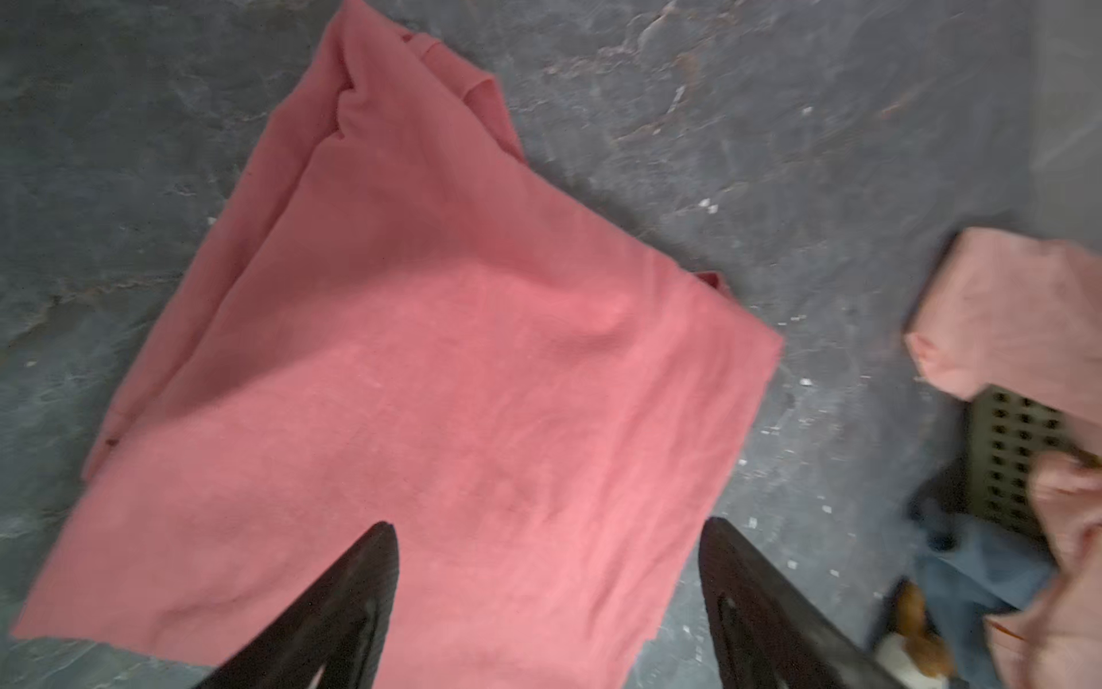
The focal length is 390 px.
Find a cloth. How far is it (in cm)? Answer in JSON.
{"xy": [426, 355], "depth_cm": 15.6}
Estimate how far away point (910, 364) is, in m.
0.339
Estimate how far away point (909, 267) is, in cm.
32.7
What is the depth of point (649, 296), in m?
0.173
